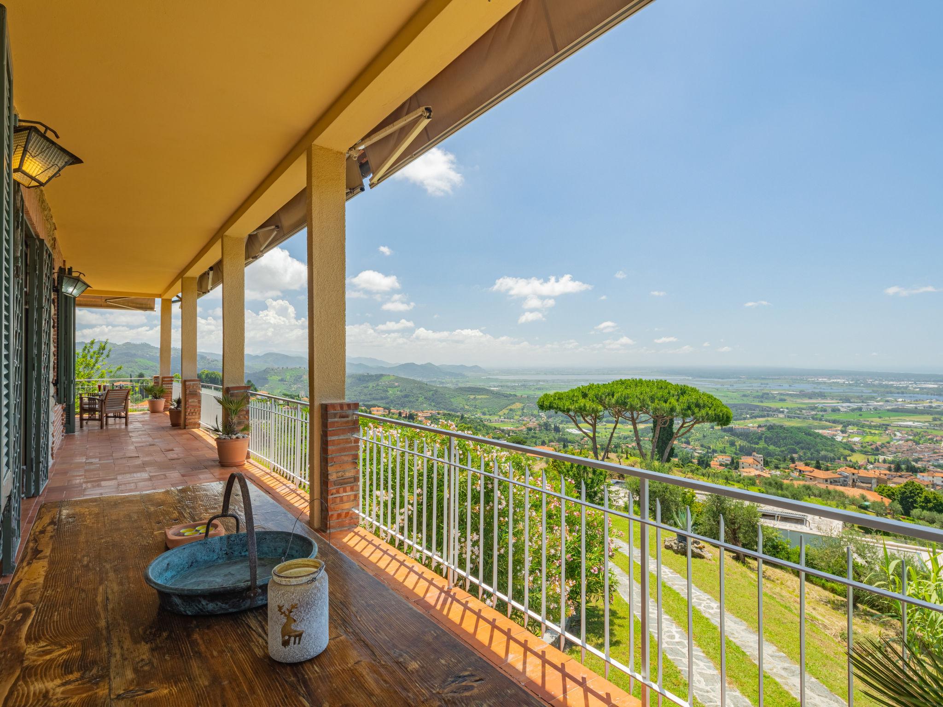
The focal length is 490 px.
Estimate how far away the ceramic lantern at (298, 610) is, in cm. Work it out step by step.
Opposite edges: (298, 558), (298, 662)
Actual size ≈ 17.7 cm
Size in pixels = 662 - 558 = 104 px
Distance = focal length × actual size / size in pixels = 490 × 17.7 / 104 = 83.4 cm
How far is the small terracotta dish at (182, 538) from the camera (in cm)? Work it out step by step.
Opposite edges: (165, 541), (223, 526)
Actual size ≈ 16.5 cm
Size in pixels = √((223 - 165)² + (541 - 526)²) = 60 px
Distance = focal length × actual size / size in pixels = 490 × 16.5 / 60 = 134.8 cm
